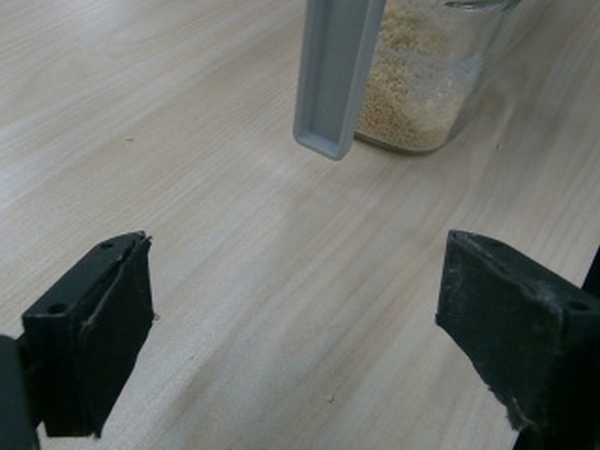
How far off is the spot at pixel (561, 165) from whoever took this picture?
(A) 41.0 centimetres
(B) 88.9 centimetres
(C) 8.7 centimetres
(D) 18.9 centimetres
(D) 18.9 centimetres
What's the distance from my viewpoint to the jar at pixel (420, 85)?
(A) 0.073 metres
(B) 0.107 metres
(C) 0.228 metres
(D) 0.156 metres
(D) 0.156 metres
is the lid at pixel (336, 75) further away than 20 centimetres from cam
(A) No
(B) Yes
(A) No
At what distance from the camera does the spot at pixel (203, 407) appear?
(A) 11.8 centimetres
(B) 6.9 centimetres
(A) 11.8 centimetres
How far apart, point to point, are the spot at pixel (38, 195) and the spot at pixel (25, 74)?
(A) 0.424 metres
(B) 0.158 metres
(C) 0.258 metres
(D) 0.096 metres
(D) 0.096 metres
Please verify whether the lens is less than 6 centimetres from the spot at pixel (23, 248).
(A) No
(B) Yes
(A) No
